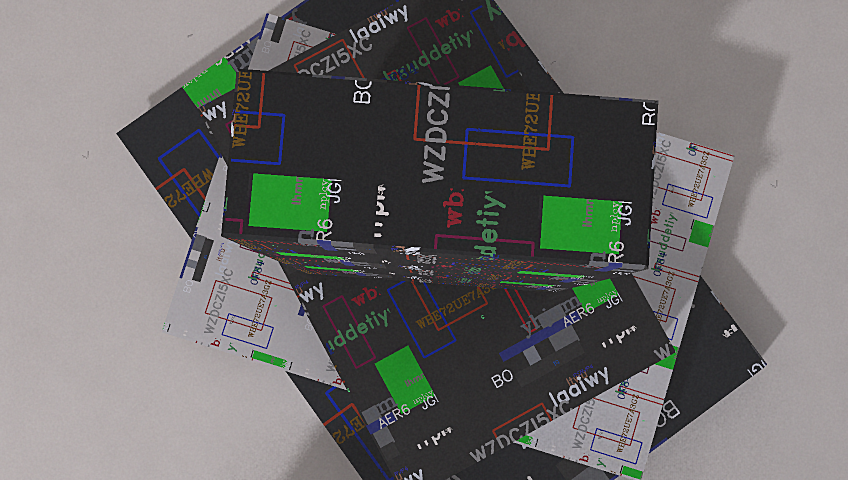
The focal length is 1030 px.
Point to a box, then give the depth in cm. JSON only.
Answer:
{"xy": [440, 181], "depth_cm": 22.9}

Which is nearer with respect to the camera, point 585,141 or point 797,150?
point 585,141

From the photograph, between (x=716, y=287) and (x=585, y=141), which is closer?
(x=585, y=141)

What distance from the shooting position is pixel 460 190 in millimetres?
229

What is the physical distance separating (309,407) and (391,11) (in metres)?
0.18

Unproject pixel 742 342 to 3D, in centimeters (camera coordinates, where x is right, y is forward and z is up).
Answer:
(13.7, 44.4, -4.4)

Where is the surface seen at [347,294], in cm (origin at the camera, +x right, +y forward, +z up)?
(-2.9, 39.5, -2.1)

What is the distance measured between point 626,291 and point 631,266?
171 mm

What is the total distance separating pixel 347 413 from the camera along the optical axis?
0.44 m

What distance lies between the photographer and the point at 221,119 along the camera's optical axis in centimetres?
40.1

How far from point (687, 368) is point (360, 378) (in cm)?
14.6

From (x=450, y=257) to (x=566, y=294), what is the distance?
163mm

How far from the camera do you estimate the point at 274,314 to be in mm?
422

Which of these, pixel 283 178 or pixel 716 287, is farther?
pixel 716 287

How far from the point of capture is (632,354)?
39.4 cm

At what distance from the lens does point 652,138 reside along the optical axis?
230 mm

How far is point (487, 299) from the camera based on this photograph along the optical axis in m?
0.40

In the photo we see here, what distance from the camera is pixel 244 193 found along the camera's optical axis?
229mm
